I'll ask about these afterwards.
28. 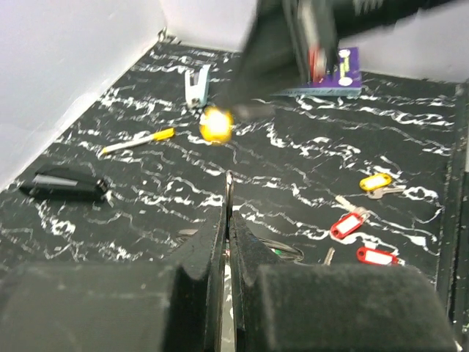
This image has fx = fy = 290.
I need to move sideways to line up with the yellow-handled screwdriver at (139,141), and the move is 17 cm to the left.
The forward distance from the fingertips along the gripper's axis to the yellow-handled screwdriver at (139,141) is 33 cm.
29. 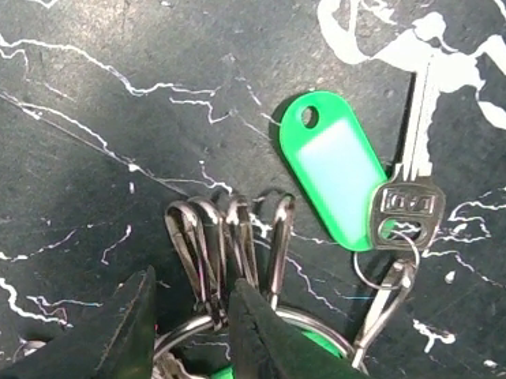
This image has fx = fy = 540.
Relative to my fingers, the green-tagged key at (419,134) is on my right.
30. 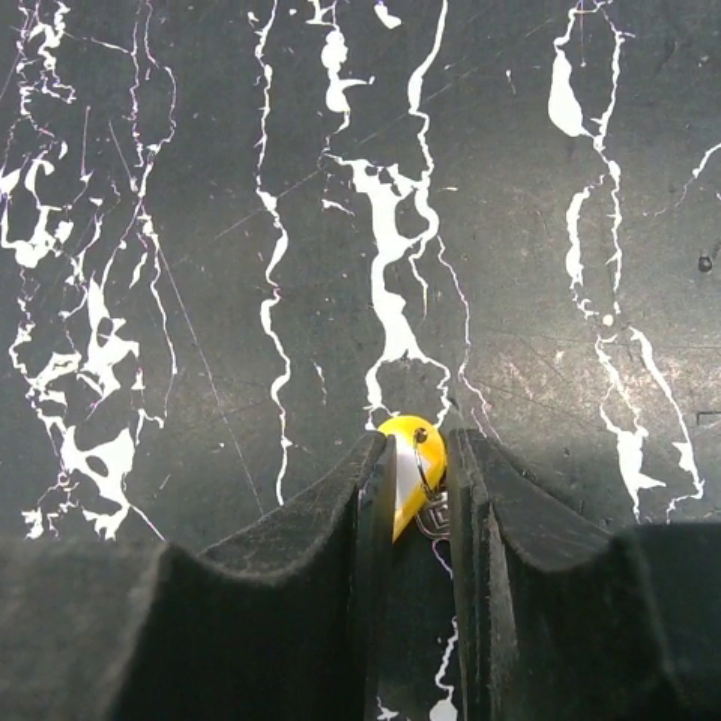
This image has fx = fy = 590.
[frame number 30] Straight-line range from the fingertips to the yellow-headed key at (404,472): 1 cm.
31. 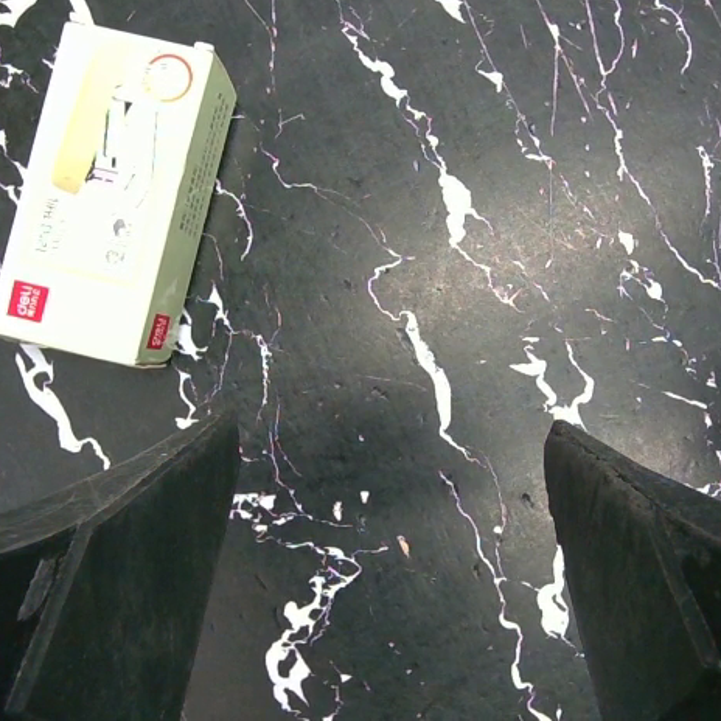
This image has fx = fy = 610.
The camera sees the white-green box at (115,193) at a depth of 20 cm.
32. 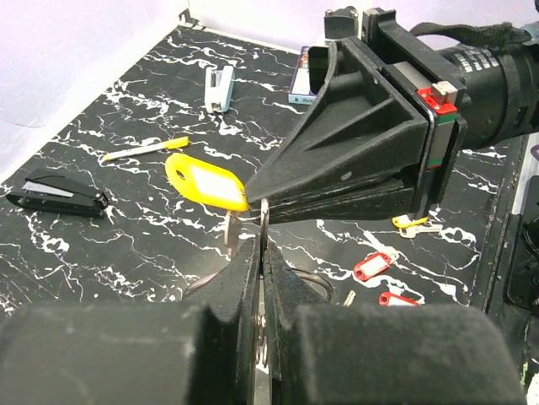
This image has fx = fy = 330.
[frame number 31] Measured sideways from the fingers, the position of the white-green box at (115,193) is 9 cm to the left.
